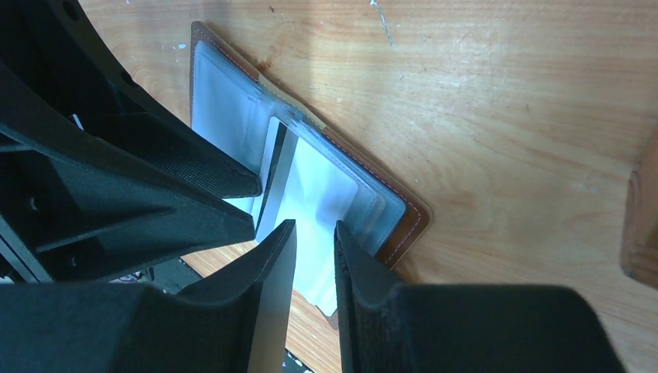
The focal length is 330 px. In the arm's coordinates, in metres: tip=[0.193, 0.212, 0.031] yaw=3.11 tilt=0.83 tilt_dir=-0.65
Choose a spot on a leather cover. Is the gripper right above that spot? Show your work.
Leather cover: pixel (417, 217)
Spot straight below the gripper: (326, 220)
Gap right in the picture: about 0.042 m
Gap up in the picture: about 0.015 m
Picture right, in the arm's axes = (cos(yaw), sin(yaw)) = (cos(3.11), sin(3.11)) = (-1.000, 0.032)
Picture up, in the arm's axes = (-sin(yaw), cos(yaw)) = (-0.032, -1.000)
Move = gap right * picture right + gap up * picture up = 0.042 * (-1.000, 0.032) + 0.015 * (-0.032, -1.000) = (-0.042, -0.014) m
Target = tip + move = (0.193, 0.212) + (-0.042, -0.014) = (0.151, 0.198) m
Length of the move = sqrt((-0.042)^2 + (-0.014)^2) = 0.044 m
Lined up (within 0.02 m)? 0.044 >= 0.02, so no
